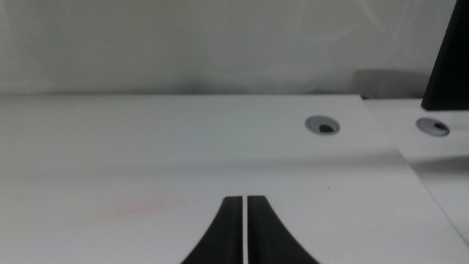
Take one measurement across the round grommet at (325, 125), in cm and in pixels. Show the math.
Actual span ≈ 5.6 cm
Edge pixels: (305, 125), (338, 125)
Span in the image = 338 − 305 = 33 px
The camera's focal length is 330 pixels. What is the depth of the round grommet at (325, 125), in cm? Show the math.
Distance = focal length × actual span / span in the image = 330 × 5.6 / 33 = 56.0 cm
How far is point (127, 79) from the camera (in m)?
0.59
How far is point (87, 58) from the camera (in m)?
0.55
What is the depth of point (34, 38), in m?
0.52
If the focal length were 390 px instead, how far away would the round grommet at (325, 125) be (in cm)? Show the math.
Distance = focal length × actual span / span in the image = 390 × 5.6 / 33 = 66.2 cm
